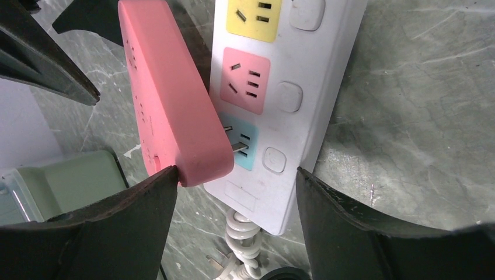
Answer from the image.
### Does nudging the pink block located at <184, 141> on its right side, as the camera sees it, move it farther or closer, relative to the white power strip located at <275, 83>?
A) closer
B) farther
B) farther

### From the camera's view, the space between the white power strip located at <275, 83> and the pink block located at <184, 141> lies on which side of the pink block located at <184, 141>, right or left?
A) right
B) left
A) right

